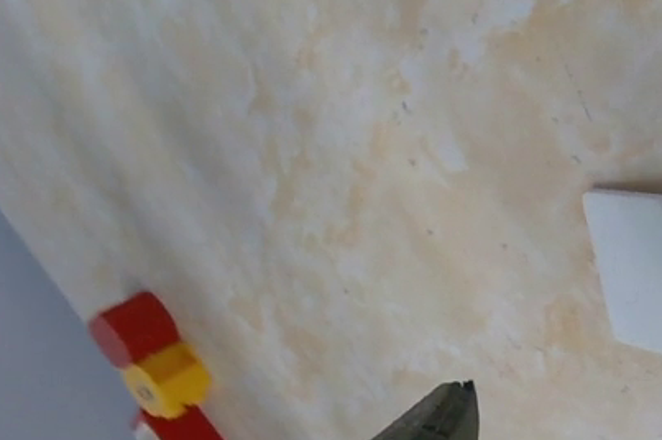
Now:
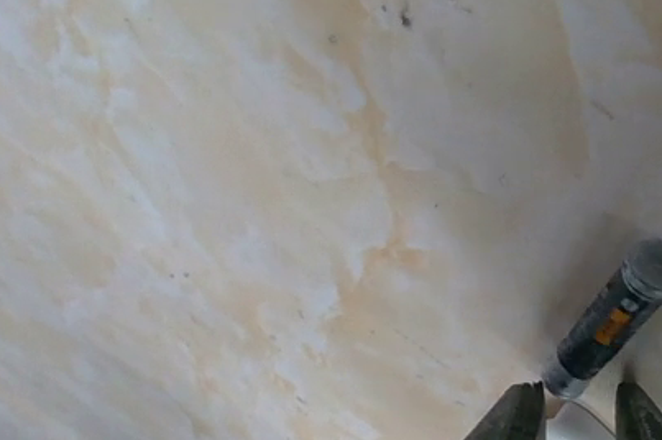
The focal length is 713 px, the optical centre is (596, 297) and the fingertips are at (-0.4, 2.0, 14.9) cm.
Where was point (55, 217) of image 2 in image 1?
out of view
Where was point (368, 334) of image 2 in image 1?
[533, 60]
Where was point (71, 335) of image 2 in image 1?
out of view
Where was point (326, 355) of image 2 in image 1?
[469, 68]
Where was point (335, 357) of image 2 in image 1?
[479, 73]
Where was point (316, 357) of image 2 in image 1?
[457, 66]
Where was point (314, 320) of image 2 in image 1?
[484, 29]
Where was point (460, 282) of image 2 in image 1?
out of view
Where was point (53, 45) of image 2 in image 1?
out of view
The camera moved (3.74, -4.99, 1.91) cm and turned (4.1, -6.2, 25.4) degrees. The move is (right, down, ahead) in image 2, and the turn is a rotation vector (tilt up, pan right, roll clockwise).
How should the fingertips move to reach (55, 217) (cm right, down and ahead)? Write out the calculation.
Same point in image 1: out of view, so can't triangulate
Depth ≈ 20.4 cm
Right of the camera ≈ -15.7 cm
Down from the camera ≈ -2.3 cm
Offset = (right, down, depth) - fingertips = (-15.7, -2.3, 20.4) - (-0.4, 2.0, 14.9) = (-15.3, -4.3, 5.5) cm
Is that point where the fingertips would close? no
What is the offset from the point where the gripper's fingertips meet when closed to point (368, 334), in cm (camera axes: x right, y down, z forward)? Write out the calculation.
Same point in image 1: (533, 60)
Lens distortion: small
Corrected for the turn = (533, 60) rotated by (-4.1, 6.2, -25.4) degrees = (527, 148)
Disparity in y = 148 - 334 = -186 px
Pixels from centre = 148 - 297 = -149 px
Depth = (focal length · move down - pixels from centre · move ahead) / disparity = (713 · (-4.99) - (-149) · 1.91) / (-186) = (-3557.87 - (-284.59)) / (-186) = -3273.28 / (-186) = 17.6 cm
Right of the camera = (x - centre x) · depth / focal length = (368 - 596) · 17.6 / 713 = -5.6 cm
Down from the camera = (y - centre y) · depth / focal length = (334 - 297) · 17.6 / 713 = 0.9 cm
Offset = (right, down, depth) - fingertips = (-5.6, 0.9, 17.6) - (-0.4, 2.0, 14.9) = (-5.2, -1.1, 2.7) cm
Is that point where the fingertips would close? no
